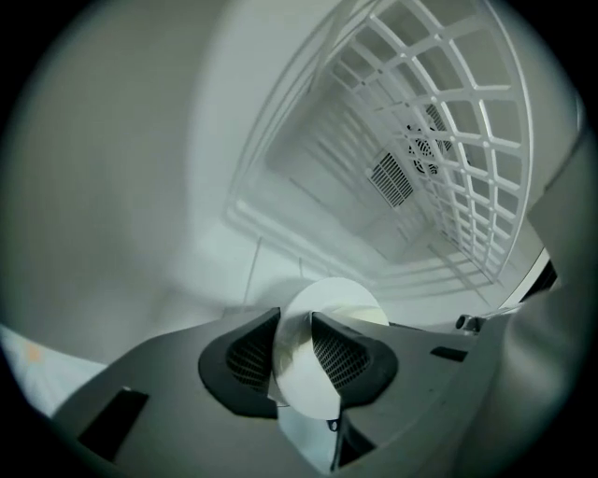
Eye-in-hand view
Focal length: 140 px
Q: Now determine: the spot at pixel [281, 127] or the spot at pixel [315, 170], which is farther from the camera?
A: spot at pixel [315, 170]
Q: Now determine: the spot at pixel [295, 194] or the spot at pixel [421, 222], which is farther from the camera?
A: spot at pixel [421, 222]
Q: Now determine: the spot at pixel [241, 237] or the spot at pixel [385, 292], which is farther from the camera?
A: spot at pixel [385, 292]
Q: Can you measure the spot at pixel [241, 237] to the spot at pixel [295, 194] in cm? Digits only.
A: 9.7
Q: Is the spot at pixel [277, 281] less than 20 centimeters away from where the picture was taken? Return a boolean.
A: true
